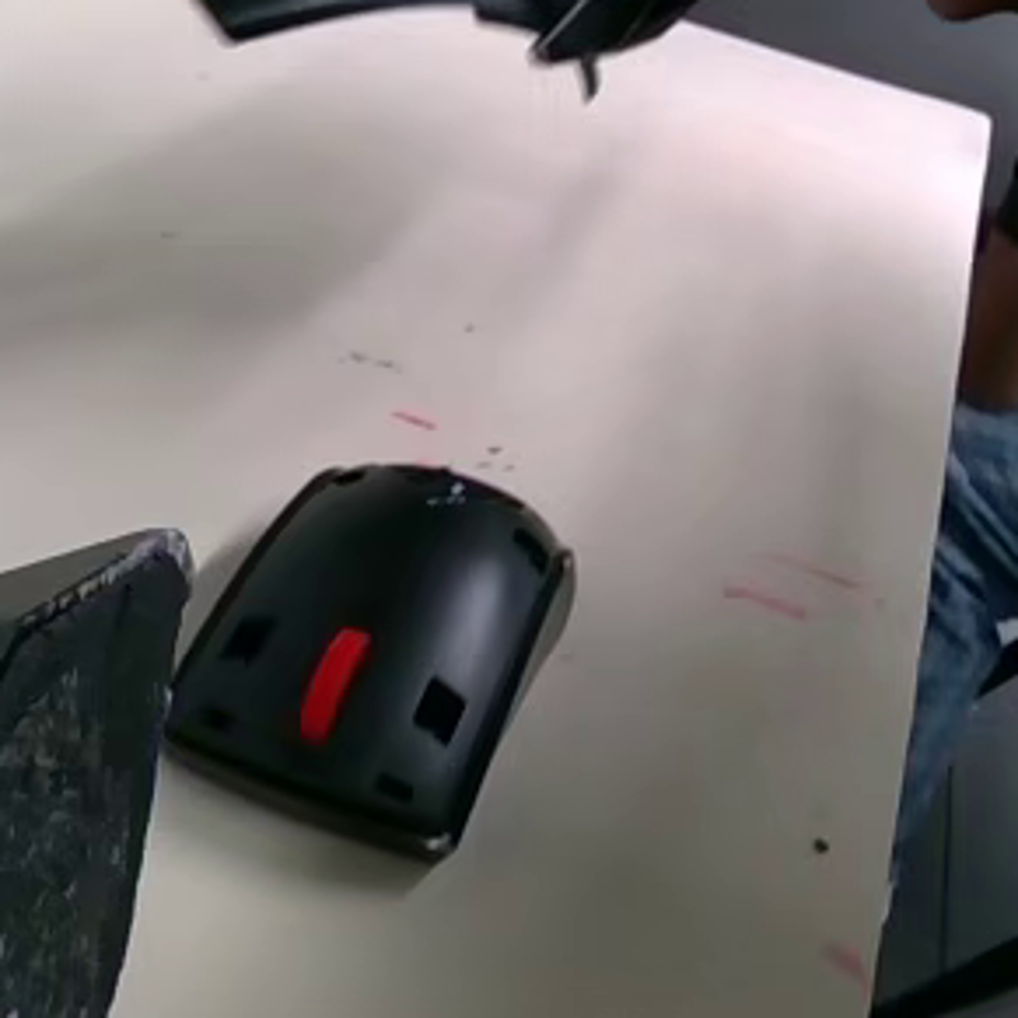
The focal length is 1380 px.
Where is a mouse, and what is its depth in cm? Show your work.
Position in the image: (365, 659)
Edges: (236, 576), (513, 710)
Size in the image = √((513 − 236)² + (710 − 576)²) = 308 px
Real size ≈ 5.4 cm
Depth = focal length × real size ÷ size in the image = 1380 × 5.4 ÷ 308 = 24.2 cm
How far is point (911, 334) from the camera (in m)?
0.461
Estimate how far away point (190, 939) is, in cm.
20.5
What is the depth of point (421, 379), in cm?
36.0
